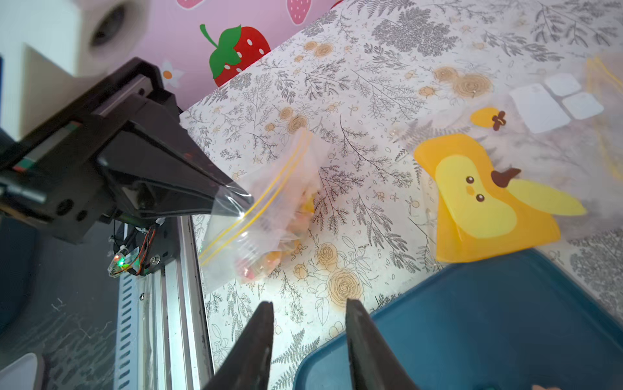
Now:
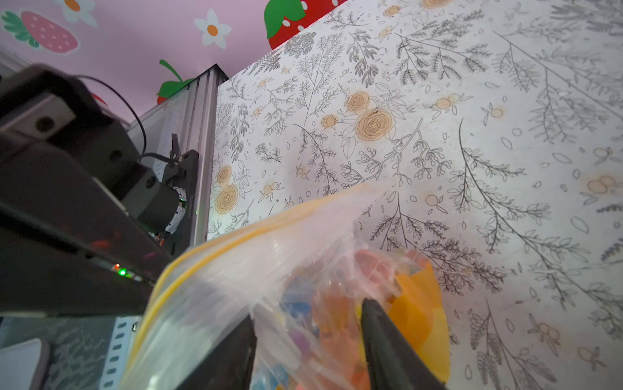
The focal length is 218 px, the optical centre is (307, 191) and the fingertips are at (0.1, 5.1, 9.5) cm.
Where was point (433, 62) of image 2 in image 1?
[324, 86]
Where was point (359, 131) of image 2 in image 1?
[289, 129]
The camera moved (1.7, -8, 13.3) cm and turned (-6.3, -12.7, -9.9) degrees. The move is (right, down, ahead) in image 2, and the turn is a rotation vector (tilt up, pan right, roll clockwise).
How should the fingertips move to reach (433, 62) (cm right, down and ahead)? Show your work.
In image 1: (324, 86)
Lens distortion: small, but non-square pixels can throw off triangulation
Depth ~ 23.2 cm
Right of the camera ~ 13.5 cm
Down from the camera ~ -12.8 cm
Offset = (right, down, depth) - fingertips = (13.5, -12.8, 23.2) - (0.1, 5.1, 9.5) = (13.4, -17.9, 13.7) cm
If I closed now, would that point be between the fingertips? no
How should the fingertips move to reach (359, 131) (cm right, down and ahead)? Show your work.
In image 1: (289, 129)
Lens distortion: small, but non-square pixels can throw off triangulation
Depth ~ 24.0 cm
Right of the camera ~ 5.6 cm
Down from the camera ~ -6.1 cm
Offset = (right, down, depth) - fingertips = (5.6, -6.1, 24.0) - (0.1, 5.1, 9.5) = (5.5, -11.2, 14.5) cm
If I closed now, would that point be between the fingertips? no
